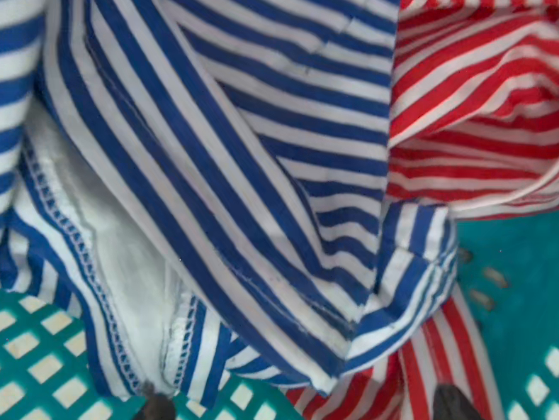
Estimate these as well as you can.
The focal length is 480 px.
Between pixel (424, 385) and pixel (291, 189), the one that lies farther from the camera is pixel (424, 385).
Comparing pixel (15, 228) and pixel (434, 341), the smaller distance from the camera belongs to pixel (15, 228).
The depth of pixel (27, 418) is 6 inches.
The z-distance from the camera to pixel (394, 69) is 6 inches.
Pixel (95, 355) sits 6 inches from the camera.
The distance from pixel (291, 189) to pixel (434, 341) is 3 inches.
